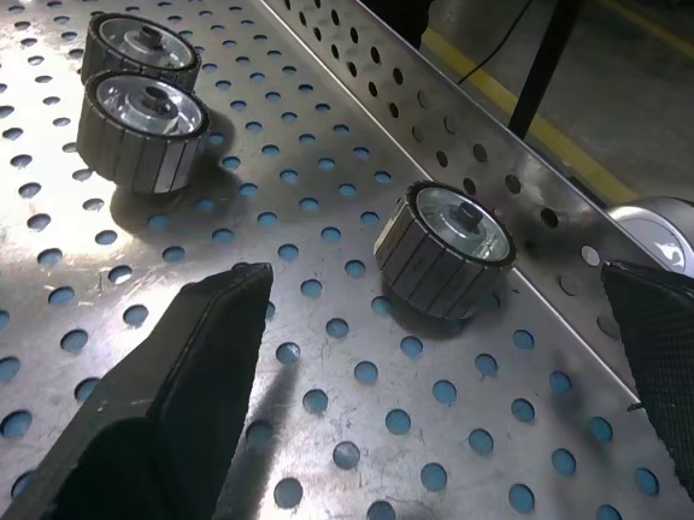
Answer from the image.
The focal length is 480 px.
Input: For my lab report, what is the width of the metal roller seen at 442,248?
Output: 3.6 cm
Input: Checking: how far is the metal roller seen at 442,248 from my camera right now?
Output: 12.9 cm
